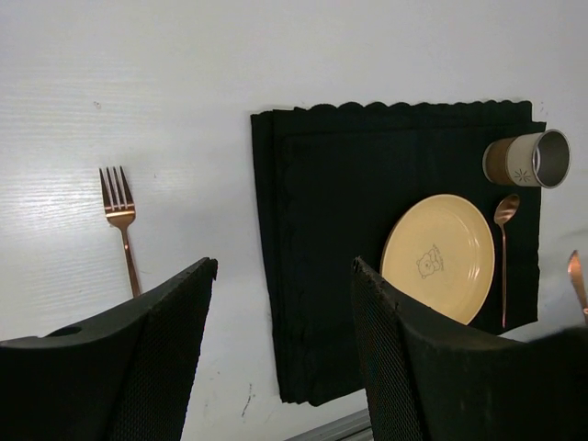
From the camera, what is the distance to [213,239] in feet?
1.292

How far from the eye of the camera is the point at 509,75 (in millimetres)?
545

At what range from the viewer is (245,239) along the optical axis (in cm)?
40.8

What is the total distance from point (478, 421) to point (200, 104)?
37.7 cm

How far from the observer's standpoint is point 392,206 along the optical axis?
47.4cm

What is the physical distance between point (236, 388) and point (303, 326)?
10.6 centimetres

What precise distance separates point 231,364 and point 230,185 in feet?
0.675

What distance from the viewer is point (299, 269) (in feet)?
1.411

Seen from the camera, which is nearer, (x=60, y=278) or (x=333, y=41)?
(x=60, y=278)

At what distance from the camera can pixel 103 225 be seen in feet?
1.147

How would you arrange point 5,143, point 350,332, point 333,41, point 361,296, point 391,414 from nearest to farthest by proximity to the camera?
point 391,414 < point 361,296 < point 5,143 < point 333,41 < point 350,332

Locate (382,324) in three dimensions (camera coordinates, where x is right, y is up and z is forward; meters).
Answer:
(0.024, -0.027, 0.097)

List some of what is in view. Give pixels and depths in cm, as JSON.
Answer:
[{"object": "illegible emblem", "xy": [428, 263], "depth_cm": 50.5}, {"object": "plate", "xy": [458, 220], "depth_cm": 51.4}]

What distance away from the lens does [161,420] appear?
95 millimetres

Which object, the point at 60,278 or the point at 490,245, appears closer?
the point at 60,278

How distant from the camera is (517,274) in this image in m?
0.588

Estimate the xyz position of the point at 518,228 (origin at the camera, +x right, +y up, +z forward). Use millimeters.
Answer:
(363, -7, 577)

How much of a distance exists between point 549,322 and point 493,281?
19.8cm
